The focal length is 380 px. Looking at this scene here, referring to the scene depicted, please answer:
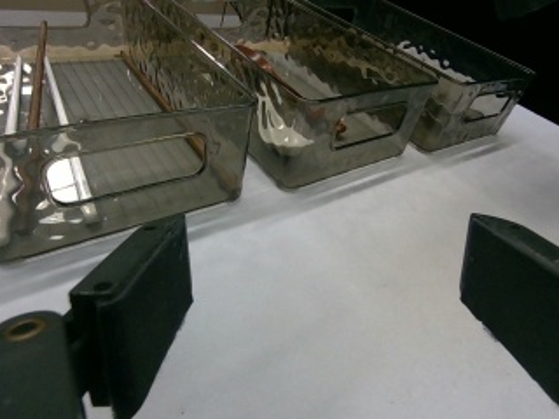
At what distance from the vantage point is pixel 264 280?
0.226 metres

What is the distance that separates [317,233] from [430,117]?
188 mm

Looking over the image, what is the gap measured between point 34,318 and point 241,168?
0.646 ft

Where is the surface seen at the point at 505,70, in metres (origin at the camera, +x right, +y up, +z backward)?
(0.263, 0.161, -0.425)

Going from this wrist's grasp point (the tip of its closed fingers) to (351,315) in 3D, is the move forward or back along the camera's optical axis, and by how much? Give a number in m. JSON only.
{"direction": "forward", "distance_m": 0.104}

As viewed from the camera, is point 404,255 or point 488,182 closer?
point 404,255

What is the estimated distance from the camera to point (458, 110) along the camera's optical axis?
0.356 meters

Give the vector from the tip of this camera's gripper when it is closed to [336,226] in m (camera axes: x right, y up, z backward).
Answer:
(0.026, -0.004, -0.160)

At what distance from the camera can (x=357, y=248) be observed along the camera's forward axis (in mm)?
259

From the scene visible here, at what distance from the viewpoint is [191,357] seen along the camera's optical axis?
7.22 inches

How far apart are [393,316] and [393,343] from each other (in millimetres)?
18

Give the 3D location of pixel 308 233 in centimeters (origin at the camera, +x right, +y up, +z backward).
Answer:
(2.0, -1.6, -26.3)

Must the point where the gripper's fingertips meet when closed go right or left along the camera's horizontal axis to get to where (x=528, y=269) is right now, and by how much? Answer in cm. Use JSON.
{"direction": "right", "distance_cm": 3.7}

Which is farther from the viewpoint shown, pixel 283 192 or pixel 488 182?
pixel 488 182

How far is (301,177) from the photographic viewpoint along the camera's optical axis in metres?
0.288

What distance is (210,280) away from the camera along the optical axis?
0.721ft

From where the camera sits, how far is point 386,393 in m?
0.185

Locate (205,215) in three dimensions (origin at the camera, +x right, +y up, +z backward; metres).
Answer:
(-0.049, -0.004, -0.257)

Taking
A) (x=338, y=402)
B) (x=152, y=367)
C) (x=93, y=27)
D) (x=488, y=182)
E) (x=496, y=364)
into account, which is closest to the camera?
(x=152, y=367)

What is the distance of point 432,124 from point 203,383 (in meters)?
0.309

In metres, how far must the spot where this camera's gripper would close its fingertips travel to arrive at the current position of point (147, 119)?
0.125

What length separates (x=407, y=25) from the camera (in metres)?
0.518

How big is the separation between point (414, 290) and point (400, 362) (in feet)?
0.180

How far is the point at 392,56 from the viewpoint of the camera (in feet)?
1.170

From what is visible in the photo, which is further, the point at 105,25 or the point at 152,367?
the point at 105,25

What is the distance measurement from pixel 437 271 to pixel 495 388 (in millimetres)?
80

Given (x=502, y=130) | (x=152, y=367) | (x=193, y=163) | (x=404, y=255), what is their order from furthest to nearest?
(x=502, y=130) > (x=193, y=163) > (x=404, y=255) > (x=152, y=367)
